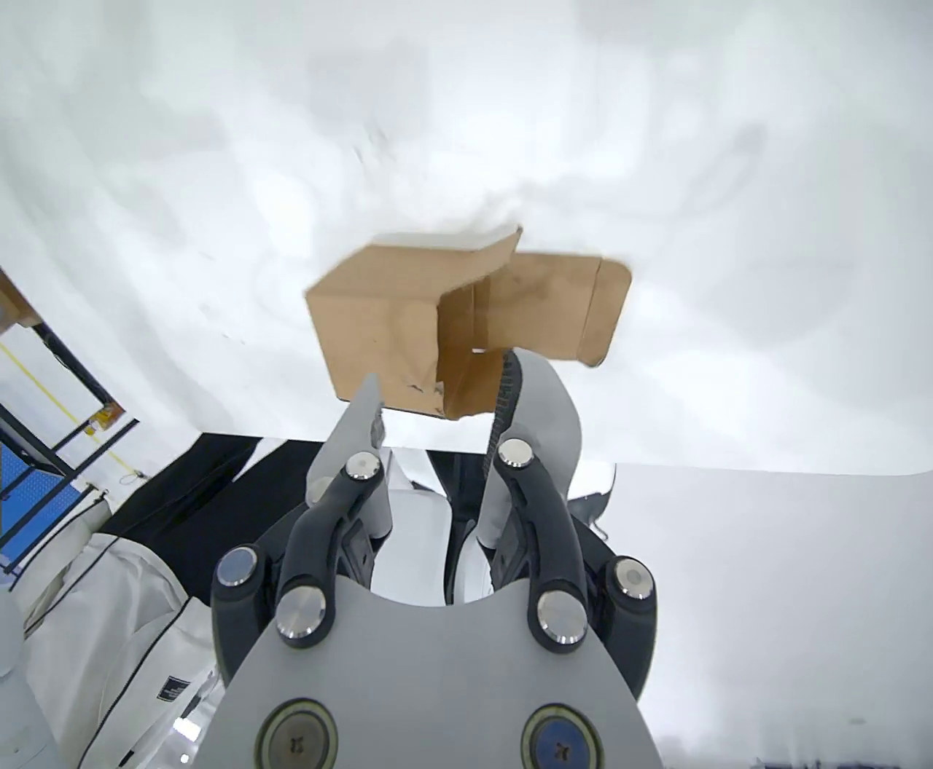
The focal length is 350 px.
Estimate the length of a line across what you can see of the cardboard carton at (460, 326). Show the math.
True span ≈ 19.7 cm
Edge pixels: (319, 341), (620, 310)
Span in the image = √((620 − 319)² + (341 − 310)²) = 303 px
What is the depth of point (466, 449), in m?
0.371
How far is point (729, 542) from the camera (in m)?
1.262
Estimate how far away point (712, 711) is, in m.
1.929
